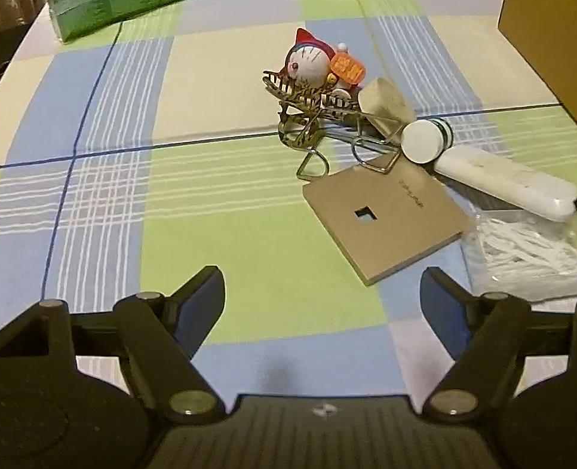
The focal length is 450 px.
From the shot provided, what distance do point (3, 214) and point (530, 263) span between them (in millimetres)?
385

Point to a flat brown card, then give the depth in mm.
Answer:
(387,220), 290 mm

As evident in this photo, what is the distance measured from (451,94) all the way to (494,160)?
0.377 feet

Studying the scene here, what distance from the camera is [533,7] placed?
0.362 metres

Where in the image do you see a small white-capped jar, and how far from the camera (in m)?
(423,140), 0.309 m

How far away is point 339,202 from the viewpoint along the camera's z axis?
0.990ft

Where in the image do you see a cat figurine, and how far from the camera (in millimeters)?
(315, 61), 347 millimeters

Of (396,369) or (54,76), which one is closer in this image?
(396,369)

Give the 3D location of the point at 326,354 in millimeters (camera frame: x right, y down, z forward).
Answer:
(21, 69, 248)

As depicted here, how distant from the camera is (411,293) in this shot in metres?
0.267

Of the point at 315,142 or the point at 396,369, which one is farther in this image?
the point at 315,142

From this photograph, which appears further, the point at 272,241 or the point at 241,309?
the point at 272,241

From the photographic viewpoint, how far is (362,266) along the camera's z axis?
27.1 centimetres

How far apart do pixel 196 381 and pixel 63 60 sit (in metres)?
0.475

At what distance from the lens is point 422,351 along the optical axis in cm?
24.4

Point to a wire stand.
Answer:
(312, 115)

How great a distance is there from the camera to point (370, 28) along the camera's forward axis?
44.2cm

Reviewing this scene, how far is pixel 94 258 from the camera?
28.7 centimetres

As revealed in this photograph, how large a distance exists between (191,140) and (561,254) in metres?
0.288

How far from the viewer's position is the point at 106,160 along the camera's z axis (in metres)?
0.341

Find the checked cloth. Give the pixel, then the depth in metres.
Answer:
(109,169), 0.335 metres

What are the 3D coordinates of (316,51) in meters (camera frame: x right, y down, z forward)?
(0.022, -0.151, 0.347)
